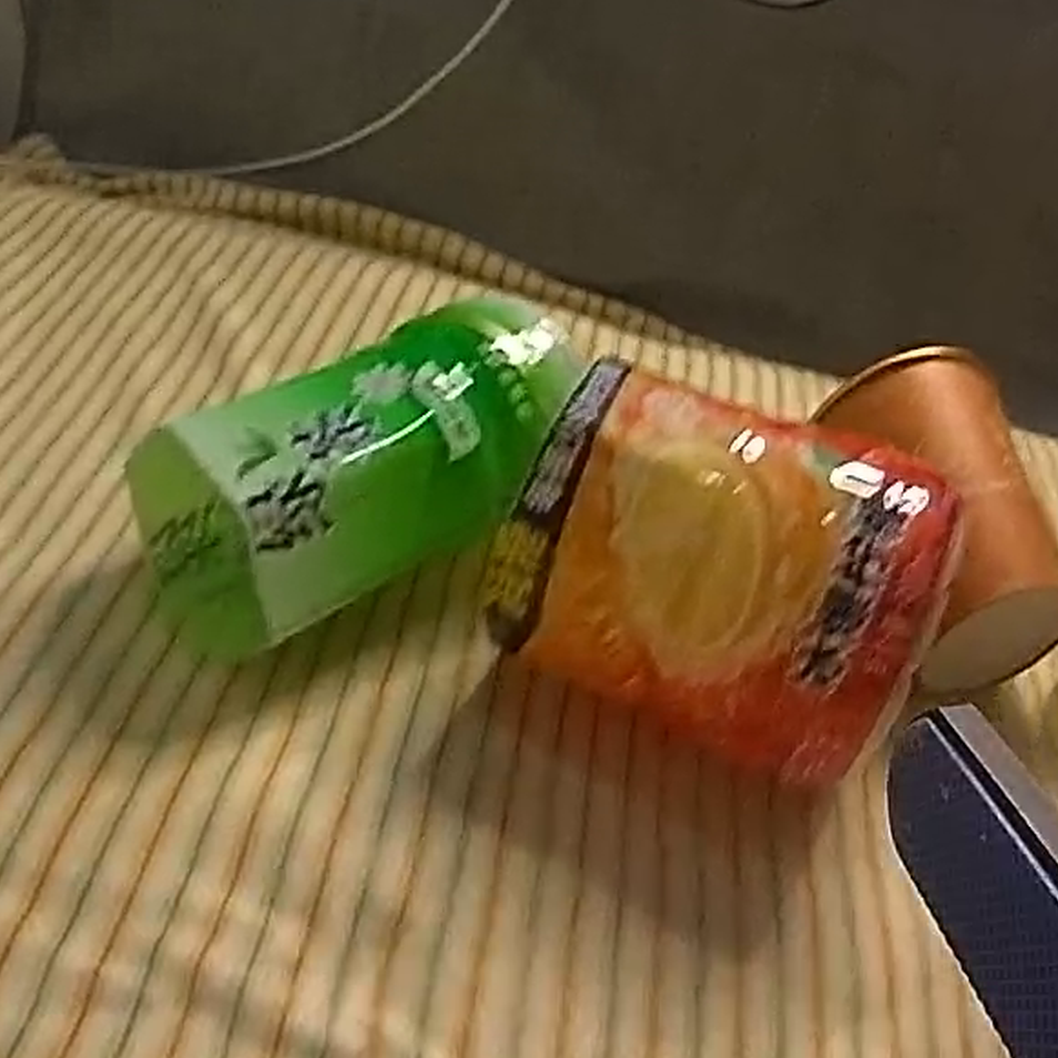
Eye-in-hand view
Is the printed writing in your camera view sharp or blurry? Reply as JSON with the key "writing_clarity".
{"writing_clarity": "blurry"}
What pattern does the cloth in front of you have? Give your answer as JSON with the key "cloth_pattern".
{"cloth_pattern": "striped"}
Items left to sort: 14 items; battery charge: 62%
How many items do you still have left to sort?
I still have 14 items left to sort.
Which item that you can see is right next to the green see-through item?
The orange and red packet is right next to the green see-through item.
Jaw opening for the green cup at pixel <345, 472>? Write numbers in words.
five centimetres
